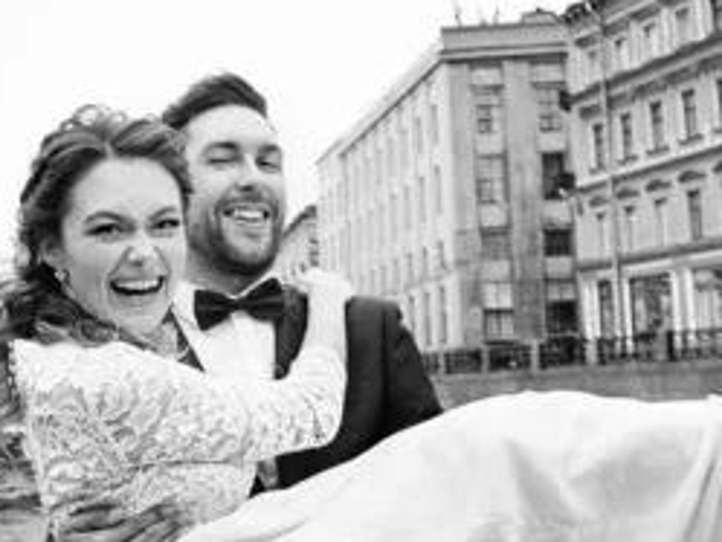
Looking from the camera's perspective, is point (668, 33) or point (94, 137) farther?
point (668, 33)

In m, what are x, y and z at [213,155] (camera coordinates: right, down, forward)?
(-0.32, -0.25, 2.44)

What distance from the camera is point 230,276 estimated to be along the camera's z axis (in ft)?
8.31

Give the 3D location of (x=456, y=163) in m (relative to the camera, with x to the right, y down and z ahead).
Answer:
(3.56, -4.05, 43.44)

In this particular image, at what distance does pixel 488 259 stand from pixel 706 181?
10.5 metres

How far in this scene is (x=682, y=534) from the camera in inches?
61.2

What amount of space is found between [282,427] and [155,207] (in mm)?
462

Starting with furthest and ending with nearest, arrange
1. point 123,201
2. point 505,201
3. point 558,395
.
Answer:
point 505,201
point 123,201
point 558,395

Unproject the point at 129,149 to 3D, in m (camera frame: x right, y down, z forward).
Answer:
(-0.43, -0.22, 2.09)

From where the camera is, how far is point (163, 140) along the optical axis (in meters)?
2.11

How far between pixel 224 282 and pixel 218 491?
703 millimetres

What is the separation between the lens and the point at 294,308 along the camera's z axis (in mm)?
2406

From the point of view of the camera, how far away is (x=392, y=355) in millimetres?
2393

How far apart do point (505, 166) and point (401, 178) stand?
11.4m

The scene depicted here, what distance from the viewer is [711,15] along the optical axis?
1392 inches

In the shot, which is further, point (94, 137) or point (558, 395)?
point (94, 137)

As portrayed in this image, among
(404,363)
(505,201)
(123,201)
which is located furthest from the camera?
(505,201)

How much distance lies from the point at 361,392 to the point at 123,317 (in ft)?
1.83

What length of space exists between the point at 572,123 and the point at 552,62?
3877mm

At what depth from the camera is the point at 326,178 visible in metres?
16.2

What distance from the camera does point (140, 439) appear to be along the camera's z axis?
1.84m

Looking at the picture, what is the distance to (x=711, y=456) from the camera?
1550 mm
